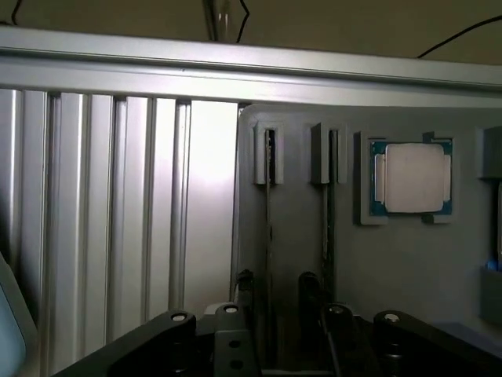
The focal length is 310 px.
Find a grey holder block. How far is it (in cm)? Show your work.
Location: (489, 314)
Edge pixels: (491, 270), (491, 322)
Span in the image = 322 − 270 = 52 px
Actual span ≈ 3.4 cm
Distance from the camera = focal length × actual span ÷ span in the image = 310 × 3.4 ÷ 52 = 20.3 cm
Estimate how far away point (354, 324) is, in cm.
9.6
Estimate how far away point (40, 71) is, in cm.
18.9
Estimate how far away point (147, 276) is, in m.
0.200
